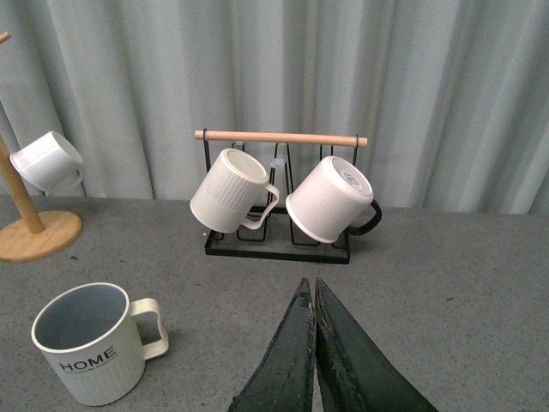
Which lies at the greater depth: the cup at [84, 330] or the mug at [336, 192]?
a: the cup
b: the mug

b

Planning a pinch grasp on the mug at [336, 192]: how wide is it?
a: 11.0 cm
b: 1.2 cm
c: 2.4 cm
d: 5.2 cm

a

